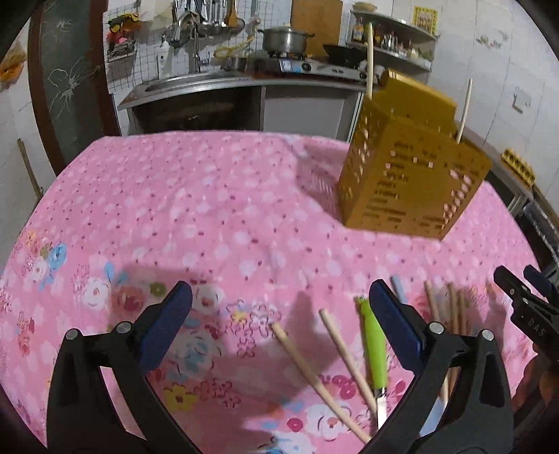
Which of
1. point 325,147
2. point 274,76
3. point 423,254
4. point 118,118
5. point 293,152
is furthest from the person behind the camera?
point 118,118

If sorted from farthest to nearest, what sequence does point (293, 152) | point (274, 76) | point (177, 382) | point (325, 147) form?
point (274, 76)
point (325, 147)
point (293, 152)
point (177, 382)

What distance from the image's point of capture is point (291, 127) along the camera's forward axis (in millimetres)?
1085

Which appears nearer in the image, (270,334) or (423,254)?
(270,334)

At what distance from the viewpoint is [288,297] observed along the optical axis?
0.17m

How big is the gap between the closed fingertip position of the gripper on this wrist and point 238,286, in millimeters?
55

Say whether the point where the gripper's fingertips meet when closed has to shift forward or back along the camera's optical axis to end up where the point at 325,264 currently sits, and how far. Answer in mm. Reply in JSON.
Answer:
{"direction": "forward", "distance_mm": 62}

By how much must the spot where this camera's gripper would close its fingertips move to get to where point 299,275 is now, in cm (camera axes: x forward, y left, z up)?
(5.2, -1.8, -1.1)

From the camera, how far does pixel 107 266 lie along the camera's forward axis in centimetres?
15.8

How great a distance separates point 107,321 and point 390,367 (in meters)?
0.24

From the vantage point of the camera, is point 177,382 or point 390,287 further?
point 390,287

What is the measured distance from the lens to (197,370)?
11.8 cm

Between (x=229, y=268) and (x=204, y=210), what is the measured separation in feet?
0.25

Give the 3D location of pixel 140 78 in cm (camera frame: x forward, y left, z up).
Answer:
(88.9, 84.9, 87.9)

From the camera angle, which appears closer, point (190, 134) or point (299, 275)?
point (299, 275)

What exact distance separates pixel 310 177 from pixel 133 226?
22.6 cm

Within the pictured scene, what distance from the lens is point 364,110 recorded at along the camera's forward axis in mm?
187

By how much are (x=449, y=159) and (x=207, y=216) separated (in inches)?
9.84

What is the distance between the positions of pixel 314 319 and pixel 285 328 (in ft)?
0.08

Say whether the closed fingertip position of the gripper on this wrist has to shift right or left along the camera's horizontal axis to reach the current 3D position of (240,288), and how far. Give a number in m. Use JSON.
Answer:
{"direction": "left", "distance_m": 0.032}

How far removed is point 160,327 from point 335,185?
10.06 inches

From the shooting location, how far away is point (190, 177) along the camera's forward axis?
259 mm

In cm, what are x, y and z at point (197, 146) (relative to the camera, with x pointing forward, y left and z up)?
(31.1, 13.0, 12.0)

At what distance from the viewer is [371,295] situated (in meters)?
0.11

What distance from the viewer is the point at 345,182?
0.792ft

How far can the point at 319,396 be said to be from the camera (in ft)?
0.38

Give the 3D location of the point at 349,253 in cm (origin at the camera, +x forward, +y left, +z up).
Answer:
(20.4, -6.9, -3.0)
